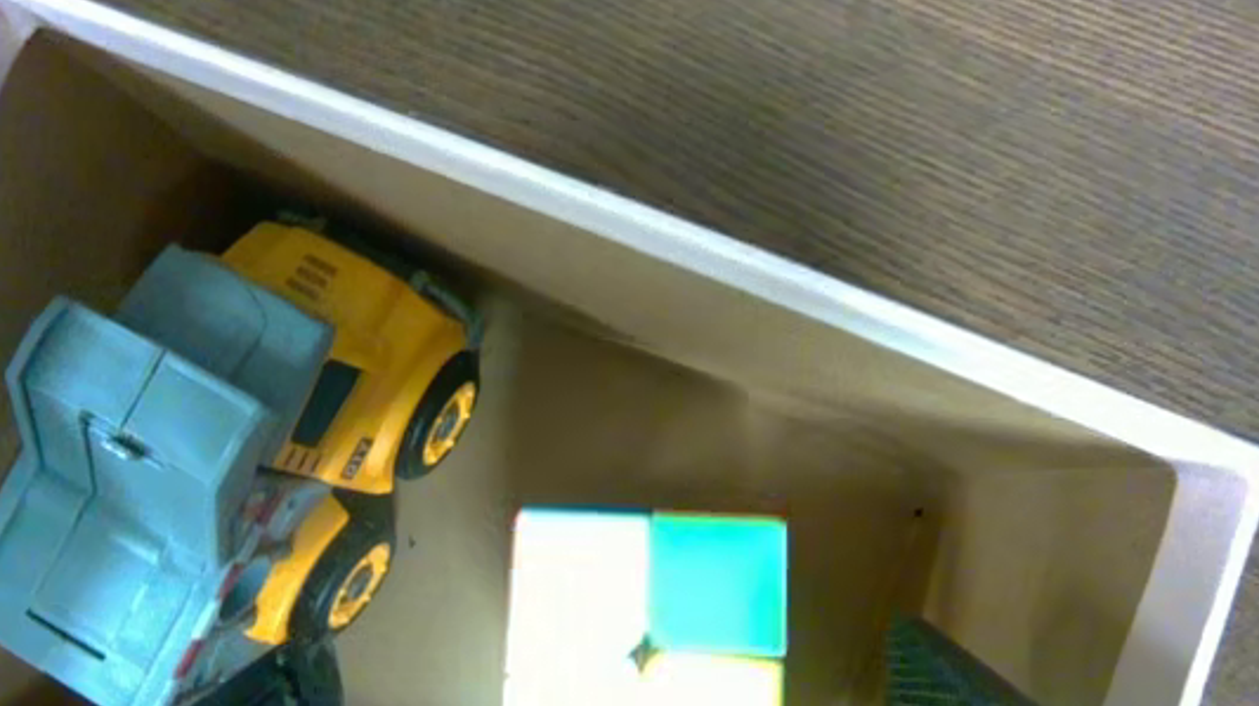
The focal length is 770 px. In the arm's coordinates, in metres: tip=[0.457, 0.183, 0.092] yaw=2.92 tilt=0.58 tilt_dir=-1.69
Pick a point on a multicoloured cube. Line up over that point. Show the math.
Multicoloured cube: at (648, 600)
Going straight down, the gripper lands at: (606, 616)
Gap right in the picture ~ 0.008 m
Gap up in the picture ~ 0.003 m
Picture right, in the arm's axes = (cos(yaw), sin(yaw)) = (cos(2.92), sin(2.92)) = (-0.976, 0.220)
Picture up, in the arm's axes = (-sin(yaw), cos(yaw)) = (-0.220, -0.976)
Move = gap right * picture right + gap up * picture up = 0.008 * (-0.976, 0.220) + 0.003 * (-0.220, -0.976) = (-0.008, -0.001) m
Target = tip + move = (0.457, 0.183) + (-0.008, -0.001) = (0.449, 0.182) m
Distance to move = sqrt((-0.008)**2 + (-0.001)**2) = 0.008 m
Lined up before the move (within 0.02 m)? 0.008 < 0.02, so yes
